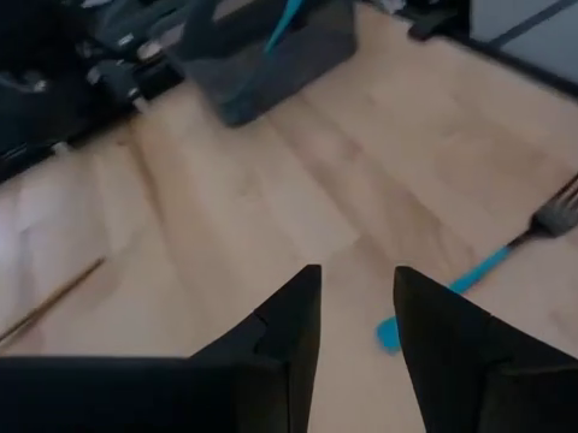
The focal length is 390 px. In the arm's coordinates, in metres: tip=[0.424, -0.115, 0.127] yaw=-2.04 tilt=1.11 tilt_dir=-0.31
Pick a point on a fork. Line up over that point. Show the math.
Fork: pixel (507, 245)
Going straight down, the gripper lands at: (426, 417)
Error right in the image: about 0.066 m
Error up in the image: about 0.093 m
Image right, in the arm's axes = (cos(yaw), sin(yaw)) = (cos(-2.04), sin(-2.04)) = (-0.452, -0.892)
Image up, in the arm's axes = (-sin(yaw), cos(yaw)) = (0.892, -0.452)
Move = error right * image right + error up * image up = 0.066 * (-0.452, -0.892) + 0.093 * (0.892, -0.452) = (0.053, -0.101) m
Target = tip + move = (0.424, -0.115) + (0.053, -0.101) = (0.477, -0.216) m
Distance to move = sqrt(0.053^2 + (-0.101)^2) = 0.114 m
Lined up before moving (within 0.02 m)? 0.114 >= 0.02, so no
